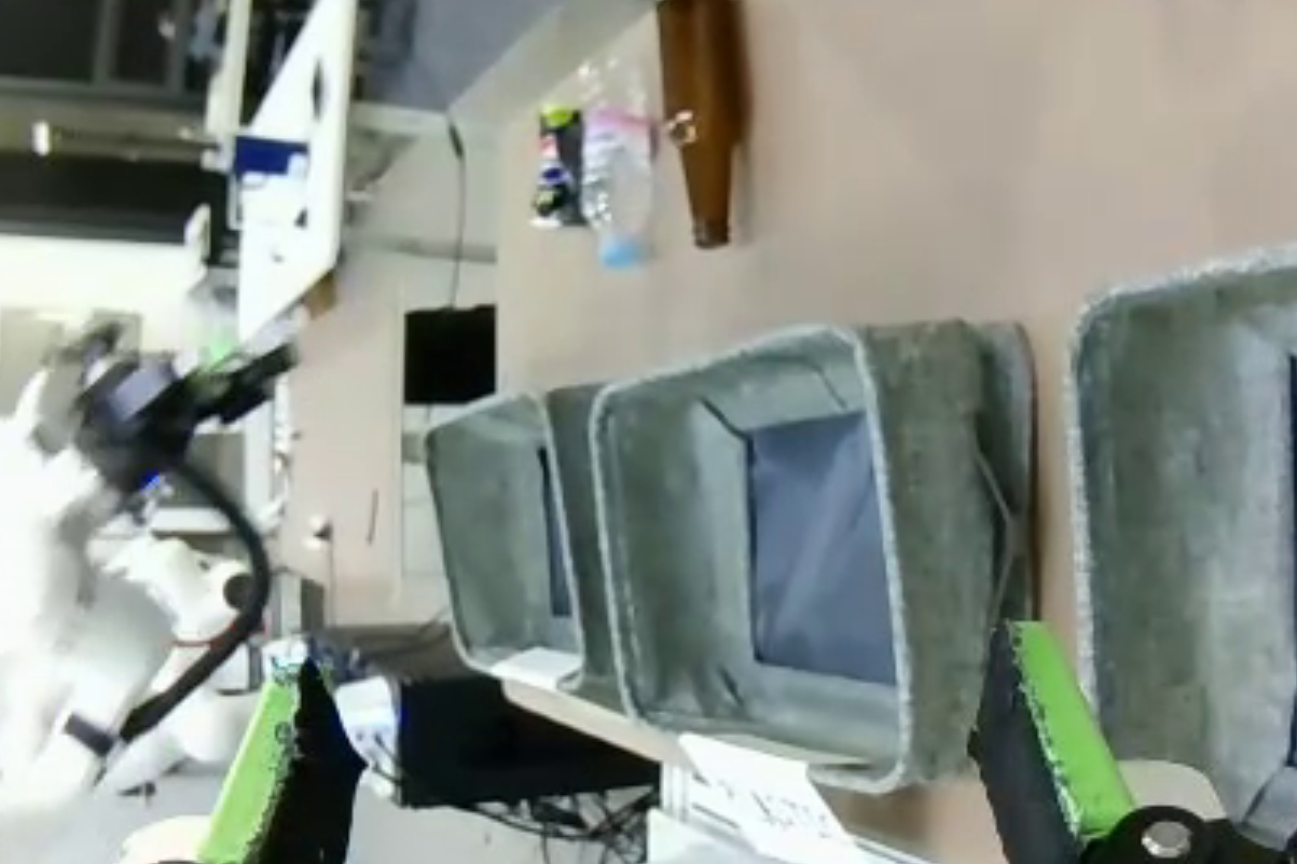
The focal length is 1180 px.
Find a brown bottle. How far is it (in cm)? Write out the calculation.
Position in the image: (700, 14)
Opposite edges: (668, 114), (746, 107)
Apparent size = sqrt((746 - 668)^2 + (114 - 107)^2) = 78 px
Real size ≈ 5.3 cm
Distance from the camera = focal length * real size / apparent size = 1180 * 5.3 / 78 = 80.2 cm
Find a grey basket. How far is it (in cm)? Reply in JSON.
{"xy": [942, 389], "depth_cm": 52.3}
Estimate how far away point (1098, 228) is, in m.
0.51
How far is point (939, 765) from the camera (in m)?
0.51
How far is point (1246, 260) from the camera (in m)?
0.34
